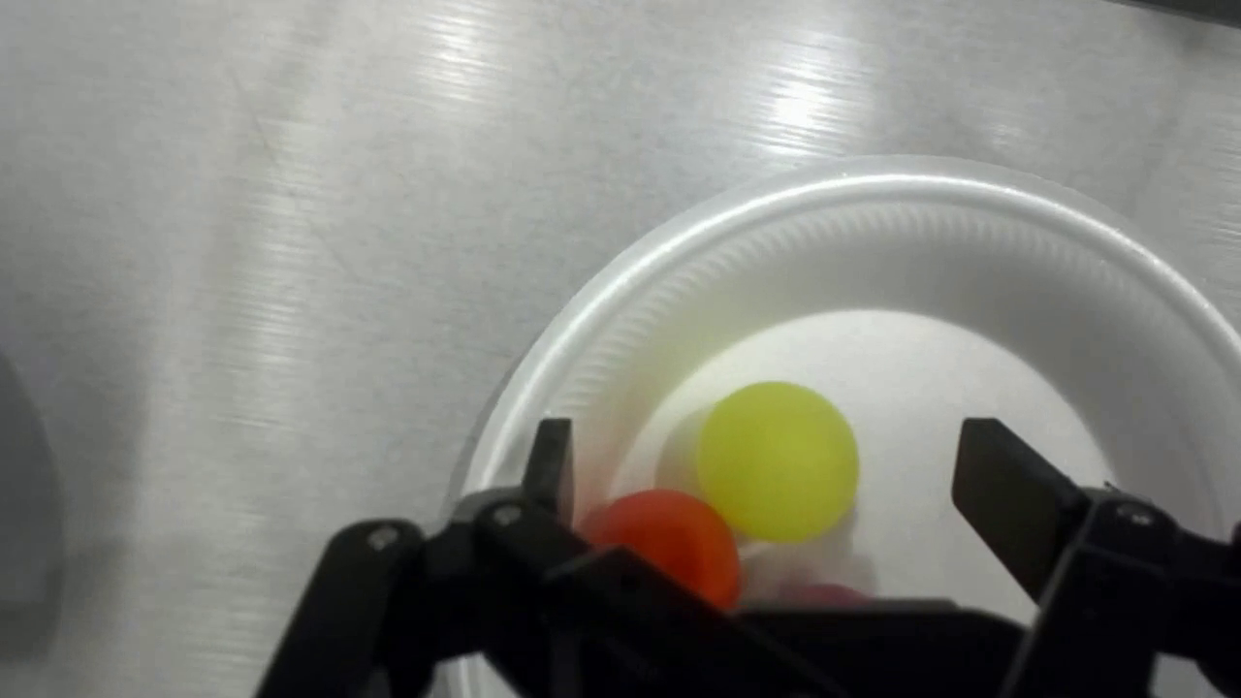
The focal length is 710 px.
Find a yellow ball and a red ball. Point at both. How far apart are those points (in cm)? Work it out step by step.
Yellow ball: pixel (777, 460), depth ≈ 16.6 cm
Red ball: pixel (679, 543), depth ≈ 16.0 cm
Gap across the image ≈ 2.9 cm
Depth gap = 16.6 - 16.0 = 0.6 cm
Distance = √(gap across the image² + depth gap²) = √(2.9² + 0.6²) = 3.0 cm
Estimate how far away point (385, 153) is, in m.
0.19
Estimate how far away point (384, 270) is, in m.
0.19
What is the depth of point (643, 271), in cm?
17.3
